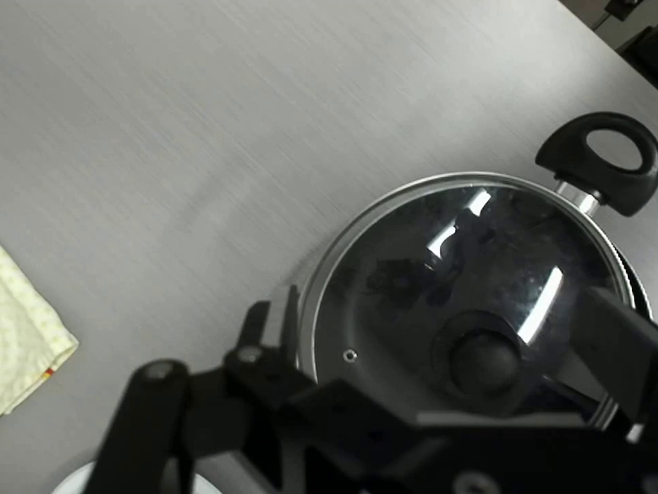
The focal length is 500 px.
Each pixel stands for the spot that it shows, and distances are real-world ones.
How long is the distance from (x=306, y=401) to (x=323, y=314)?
28.7 cm

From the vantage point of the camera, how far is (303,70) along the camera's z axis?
1.587 feet

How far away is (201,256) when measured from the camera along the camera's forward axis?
50.5 centimetres

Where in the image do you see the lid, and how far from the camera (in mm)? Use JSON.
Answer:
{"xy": [469, 281], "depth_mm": 371}

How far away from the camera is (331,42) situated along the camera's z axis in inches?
18.88

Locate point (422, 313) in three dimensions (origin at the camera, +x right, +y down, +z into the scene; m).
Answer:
(0.070, 0.050, 0.375)

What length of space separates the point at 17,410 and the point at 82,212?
0.223m

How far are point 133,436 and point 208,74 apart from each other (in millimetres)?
463

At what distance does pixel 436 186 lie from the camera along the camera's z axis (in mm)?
359

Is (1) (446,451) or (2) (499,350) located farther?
(2) (499,350)

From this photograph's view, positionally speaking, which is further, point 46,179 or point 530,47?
point 46,179

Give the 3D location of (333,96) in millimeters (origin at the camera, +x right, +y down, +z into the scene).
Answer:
(4, -144, 481)

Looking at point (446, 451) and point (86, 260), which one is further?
point (86, 260)

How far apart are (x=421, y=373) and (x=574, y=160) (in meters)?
0.189

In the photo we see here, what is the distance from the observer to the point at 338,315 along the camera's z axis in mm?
381

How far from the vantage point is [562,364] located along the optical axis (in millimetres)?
372

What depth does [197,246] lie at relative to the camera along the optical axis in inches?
19.89

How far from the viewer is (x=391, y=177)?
1.566ft
